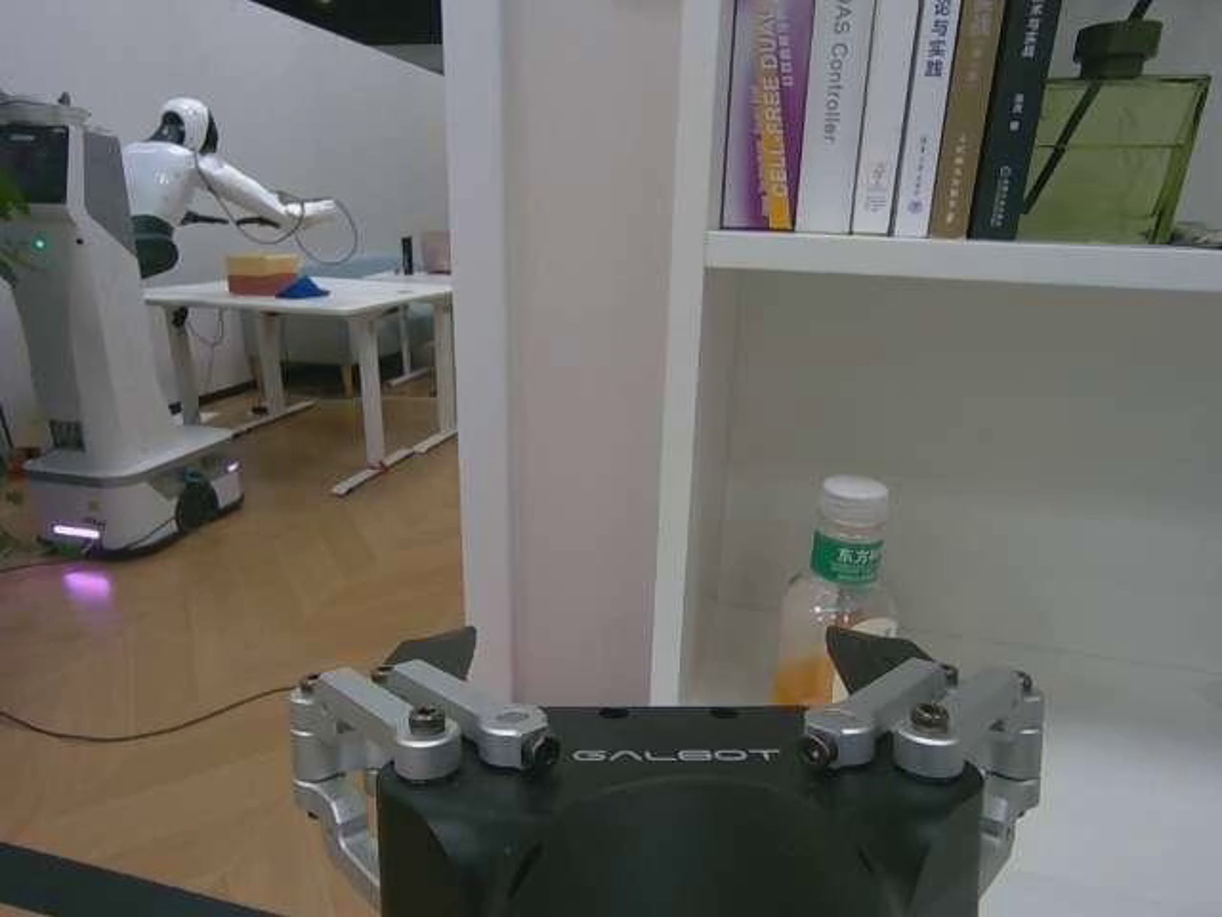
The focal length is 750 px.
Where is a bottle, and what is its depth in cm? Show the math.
Pixel: (837, 591)
Edge pixels: (787, 587), (888, 597)
Apparent size = sqrt((888 - 787)^2 + (597 - 587)^2) = 101 px
Physical size ≈ 6.1 cm
Distance from the camera = focal length * physical size / apparent size = 750 * 6.1 / 101 = 45.3 cm
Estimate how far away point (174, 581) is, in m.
2.23
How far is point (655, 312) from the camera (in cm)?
66.2
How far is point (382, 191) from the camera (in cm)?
453.3
